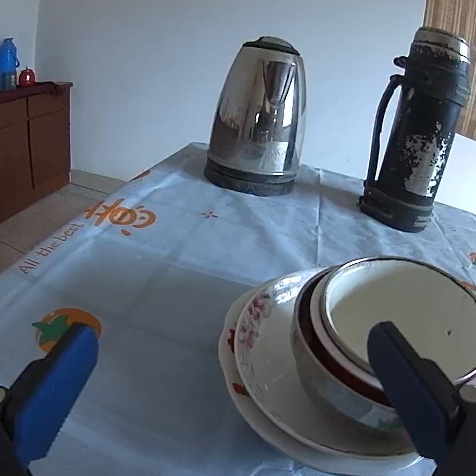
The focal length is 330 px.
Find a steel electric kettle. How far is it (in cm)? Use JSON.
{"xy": [259, 116], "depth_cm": 47.6}
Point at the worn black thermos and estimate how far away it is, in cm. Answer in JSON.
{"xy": [420, 132], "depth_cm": 41.7}
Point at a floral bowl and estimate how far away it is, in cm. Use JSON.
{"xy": [265, 348], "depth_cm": 21.6}
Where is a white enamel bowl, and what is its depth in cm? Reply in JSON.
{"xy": [407, 315], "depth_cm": 18.6}
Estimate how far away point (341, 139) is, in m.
1.662
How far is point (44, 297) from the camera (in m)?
0.251
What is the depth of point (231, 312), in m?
0.223
